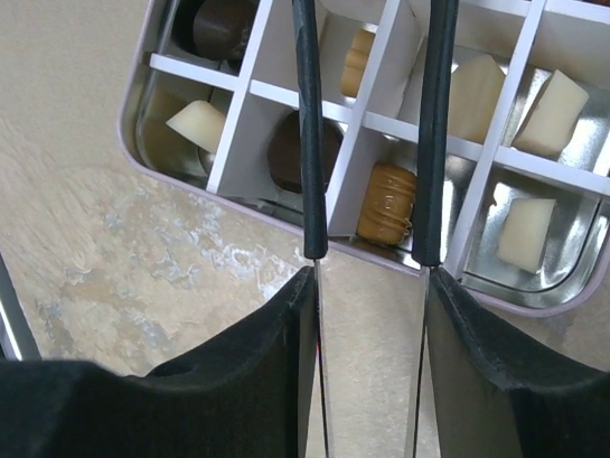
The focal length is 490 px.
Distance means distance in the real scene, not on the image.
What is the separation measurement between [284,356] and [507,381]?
0.138 feet

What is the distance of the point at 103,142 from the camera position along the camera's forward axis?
0.902ft

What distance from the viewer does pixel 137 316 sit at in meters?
0.268

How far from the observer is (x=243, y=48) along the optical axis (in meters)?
0.205

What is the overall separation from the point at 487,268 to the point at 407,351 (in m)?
0.052

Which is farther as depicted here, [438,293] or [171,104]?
[171,104]

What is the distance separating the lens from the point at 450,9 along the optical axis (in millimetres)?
116

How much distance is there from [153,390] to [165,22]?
0.184 m

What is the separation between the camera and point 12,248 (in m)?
0.301

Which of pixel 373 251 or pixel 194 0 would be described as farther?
pixel 194 0

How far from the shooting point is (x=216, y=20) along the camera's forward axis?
20.3 centimetres

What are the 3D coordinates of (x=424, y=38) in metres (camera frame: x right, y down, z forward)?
(0.050, -0.079, 0.196)

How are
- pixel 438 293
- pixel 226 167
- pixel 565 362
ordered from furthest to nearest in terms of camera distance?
1. pixel 226 167
2. pixel 438 293
3. pixel 565 362

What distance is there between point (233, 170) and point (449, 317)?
0.114 metres

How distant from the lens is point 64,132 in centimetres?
28.5

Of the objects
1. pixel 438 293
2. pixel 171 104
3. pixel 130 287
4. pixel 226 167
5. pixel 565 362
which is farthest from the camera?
pixel 130 287

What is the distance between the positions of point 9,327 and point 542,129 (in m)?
0.296

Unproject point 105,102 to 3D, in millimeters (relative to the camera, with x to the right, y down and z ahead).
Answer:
(-104, -67, 274)

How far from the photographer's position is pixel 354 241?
18.4cm

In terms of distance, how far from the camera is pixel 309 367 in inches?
4.69

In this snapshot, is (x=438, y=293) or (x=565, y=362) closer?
(x=565, y=362)

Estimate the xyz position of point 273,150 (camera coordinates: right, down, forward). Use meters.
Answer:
(-0.012, -0.032, 0.202)
